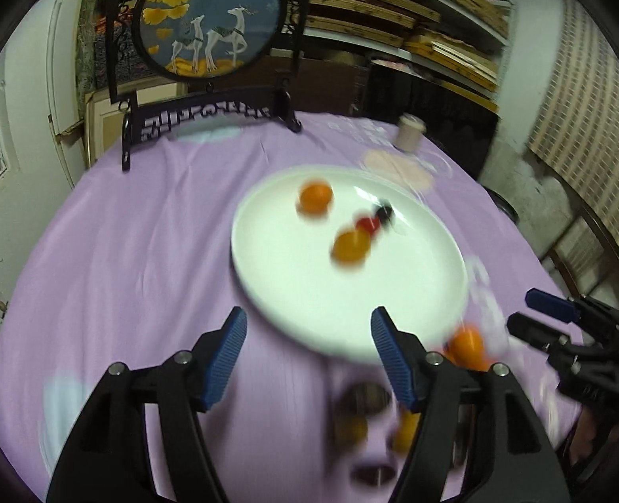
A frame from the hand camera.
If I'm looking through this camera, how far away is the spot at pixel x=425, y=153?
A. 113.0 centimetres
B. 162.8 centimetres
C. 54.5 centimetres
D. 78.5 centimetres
C
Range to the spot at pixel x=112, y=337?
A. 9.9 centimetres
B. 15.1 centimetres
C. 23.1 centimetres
B
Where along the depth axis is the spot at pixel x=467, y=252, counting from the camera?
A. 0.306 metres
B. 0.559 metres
A
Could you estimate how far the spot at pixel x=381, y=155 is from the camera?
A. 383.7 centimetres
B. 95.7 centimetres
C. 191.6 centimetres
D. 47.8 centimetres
D
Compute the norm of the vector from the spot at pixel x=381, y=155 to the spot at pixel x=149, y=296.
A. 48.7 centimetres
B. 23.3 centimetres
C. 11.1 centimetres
A
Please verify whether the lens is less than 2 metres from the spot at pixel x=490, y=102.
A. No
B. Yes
B
